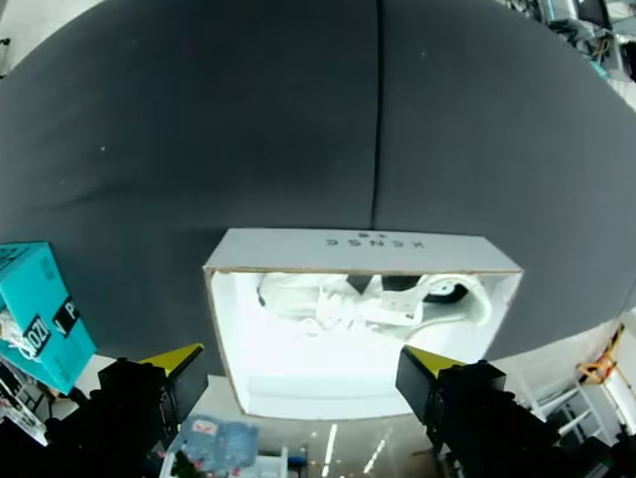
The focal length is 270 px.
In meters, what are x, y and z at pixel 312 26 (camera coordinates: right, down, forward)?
(-0.002, -0.250, 0.245)

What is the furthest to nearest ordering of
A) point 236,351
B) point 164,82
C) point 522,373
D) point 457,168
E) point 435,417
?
point 522,373 > point 236,351 > point 457,168 > point 164,82 > point 435,417

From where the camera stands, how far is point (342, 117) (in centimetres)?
29.3

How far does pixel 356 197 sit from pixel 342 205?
0.066 ft

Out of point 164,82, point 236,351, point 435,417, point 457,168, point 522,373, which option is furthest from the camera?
point 522,373

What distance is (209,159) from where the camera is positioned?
1.000 feet

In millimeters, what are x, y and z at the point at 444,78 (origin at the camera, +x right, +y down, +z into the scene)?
(162, -203, 271)

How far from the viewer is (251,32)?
0.244 meters

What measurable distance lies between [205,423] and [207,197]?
88.68 inches

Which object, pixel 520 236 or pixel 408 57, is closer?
pixel 408 57

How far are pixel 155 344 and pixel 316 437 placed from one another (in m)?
2.227

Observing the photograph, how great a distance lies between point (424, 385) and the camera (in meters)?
0.087

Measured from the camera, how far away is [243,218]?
33.7cm

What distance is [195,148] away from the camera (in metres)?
0.297

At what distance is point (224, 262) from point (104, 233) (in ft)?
0.850

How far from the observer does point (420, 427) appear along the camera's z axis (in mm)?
2038

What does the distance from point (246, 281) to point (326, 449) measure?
8.605ft

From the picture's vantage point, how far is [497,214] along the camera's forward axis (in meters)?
0.346

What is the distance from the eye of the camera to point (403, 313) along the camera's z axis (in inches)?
11.14

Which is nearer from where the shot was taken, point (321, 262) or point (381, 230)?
point (321, 262)

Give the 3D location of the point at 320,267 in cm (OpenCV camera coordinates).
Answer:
(0.3, 2.7, 26.0)

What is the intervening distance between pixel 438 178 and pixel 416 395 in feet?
0.971

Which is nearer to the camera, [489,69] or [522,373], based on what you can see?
[489,69]
